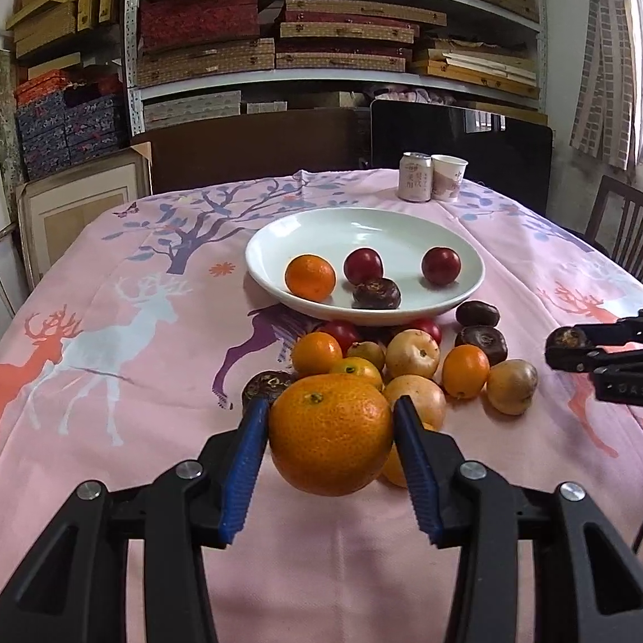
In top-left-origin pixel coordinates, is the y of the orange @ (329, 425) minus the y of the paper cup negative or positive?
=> positive
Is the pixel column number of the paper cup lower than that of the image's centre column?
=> no
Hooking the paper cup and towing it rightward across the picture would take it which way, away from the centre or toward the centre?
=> away from the centre
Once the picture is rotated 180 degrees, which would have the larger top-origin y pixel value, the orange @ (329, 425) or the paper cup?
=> the paper cup
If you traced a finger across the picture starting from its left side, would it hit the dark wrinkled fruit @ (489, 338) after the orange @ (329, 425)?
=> yes
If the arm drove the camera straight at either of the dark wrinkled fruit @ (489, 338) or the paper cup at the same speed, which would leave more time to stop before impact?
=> the paper cup
